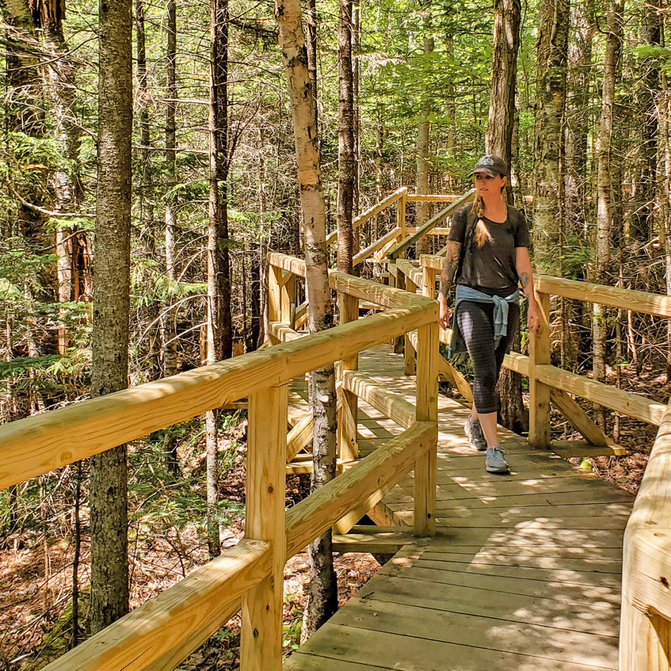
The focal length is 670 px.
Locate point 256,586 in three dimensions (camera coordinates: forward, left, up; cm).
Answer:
(234, 28, -88)

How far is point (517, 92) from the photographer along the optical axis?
1611cm

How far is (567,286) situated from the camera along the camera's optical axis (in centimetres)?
500

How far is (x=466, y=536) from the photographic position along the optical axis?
4.04 metres

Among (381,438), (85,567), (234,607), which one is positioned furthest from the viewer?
(85,567)

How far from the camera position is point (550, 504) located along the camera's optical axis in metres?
4.46

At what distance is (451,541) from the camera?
3.99 meters

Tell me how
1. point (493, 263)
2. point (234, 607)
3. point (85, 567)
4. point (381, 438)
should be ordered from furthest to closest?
point (85, 567) > point (381, 438) > point (493, 263) > point (234, 607)

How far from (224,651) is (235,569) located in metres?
4.81

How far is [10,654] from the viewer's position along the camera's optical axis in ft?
20.4

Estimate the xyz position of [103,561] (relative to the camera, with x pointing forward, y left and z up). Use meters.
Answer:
(4.81, 1.67, -1.63)

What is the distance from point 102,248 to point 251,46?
690cm

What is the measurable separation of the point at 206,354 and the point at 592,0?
814cm

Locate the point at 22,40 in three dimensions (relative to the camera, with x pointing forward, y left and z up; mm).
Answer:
(6895, 3241, 3051)

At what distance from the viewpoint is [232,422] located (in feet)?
37.1

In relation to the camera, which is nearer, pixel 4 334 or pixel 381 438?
pixel 381 438

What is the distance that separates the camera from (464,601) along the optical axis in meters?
3.30

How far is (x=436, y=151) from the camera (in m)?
22.6

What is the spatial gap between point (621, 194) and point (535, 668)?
41.2 feet

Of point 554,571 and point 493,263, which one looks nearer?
point 554,571

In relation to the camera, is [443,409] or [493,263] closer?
[493,263]

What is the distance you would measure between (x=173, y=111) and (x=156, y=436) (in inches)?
195

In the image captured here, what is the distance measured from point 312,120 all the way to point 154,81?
7.44m
